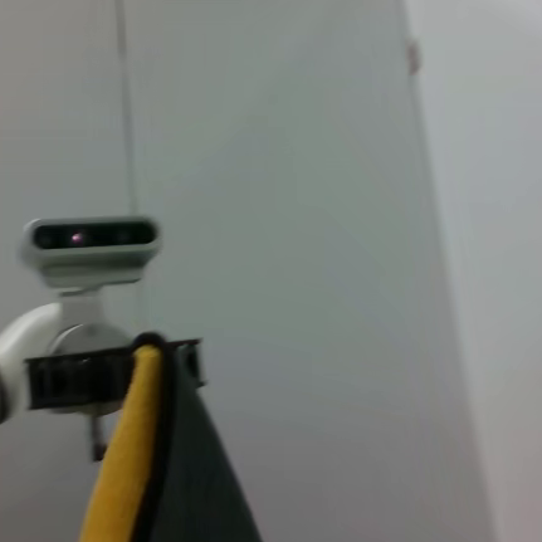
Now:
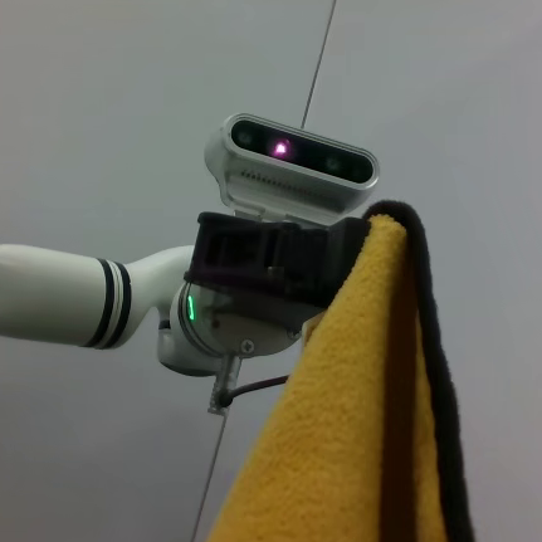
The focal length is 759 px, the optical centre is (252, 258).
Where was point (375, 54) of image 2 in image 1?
[180, 105]
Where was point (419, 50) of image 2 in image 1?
[216, 91]
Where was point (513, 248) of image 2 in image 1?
[346, 235]
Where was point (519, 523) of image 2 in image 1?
[420, 465]
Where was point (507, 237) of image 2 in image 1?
[338, 227]
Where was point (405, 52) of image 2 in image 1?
[205, 95]
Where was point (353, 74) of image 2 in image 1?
[166, 128]
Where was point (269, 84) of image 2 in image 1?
[94, 158]
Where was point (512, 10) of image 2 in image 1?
[285, 34]
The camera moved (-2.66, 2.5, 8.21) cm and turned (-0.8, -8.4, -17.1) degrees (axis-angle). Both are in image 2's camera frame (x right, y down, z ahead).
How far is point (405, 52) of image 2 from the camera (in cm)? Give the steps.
In image 1: (205, 95)
Lens distortion: small
With the camera's turn undone = (205, 95) rotated by (0.8, 8.4, 17.1) degrees = (367, 93)
Parallax in y = 93 - 52 = 41 px
Pixels from centre = 93 - 258 = -165 px
Depth = (focal length * move down - pixels from centre * move ahead) / parallax = (759 * 2.5 - (-165) * 8.21) / 41 = (1897.5 - (-1354.65)) / 41 = 3252.15 / 41 = 79.3 cm
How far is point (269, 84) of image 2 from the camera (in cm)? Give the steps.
In image 1: (94, 158)
Lens distortion: small
With the camera's turn undone = (94, 158) rotated by (0.8, 8.4, 17.1) degrees = (243, 124)
Parallax in y = 124 - 84 = 40 px
Pixels from centre = 124 - 258 = -134 px
Depth = (focal length * move down - pixels from centre * move ahead) / parallax = (759 * 2.5 - (-134) * 8.21) / 40 = (1897.5 - (-1100.14)) / 40 = 2997.64 / 40 = 74.9 cm
